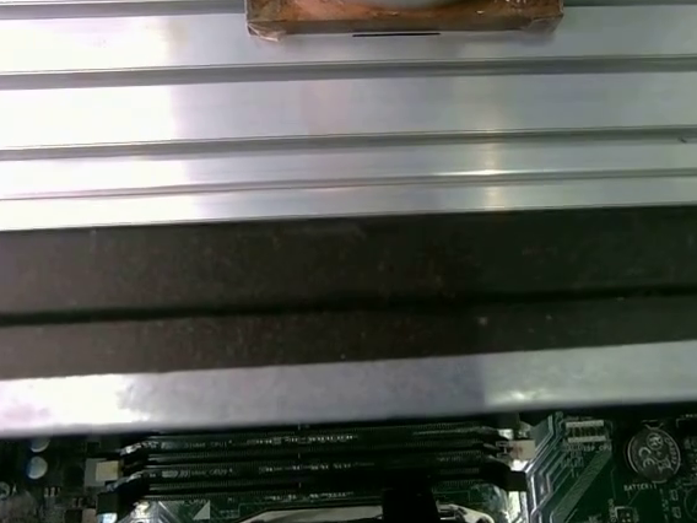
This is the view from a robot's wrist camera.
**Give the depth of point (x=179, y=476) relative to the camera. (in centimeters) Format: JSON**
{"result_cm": 17.7}

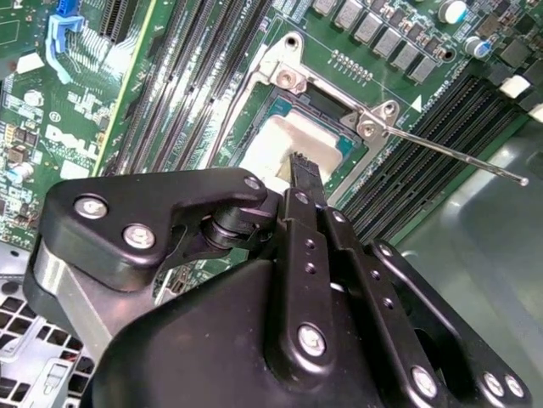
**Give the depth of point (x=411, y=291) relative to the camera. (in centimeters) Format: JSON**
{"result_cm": 10.7}

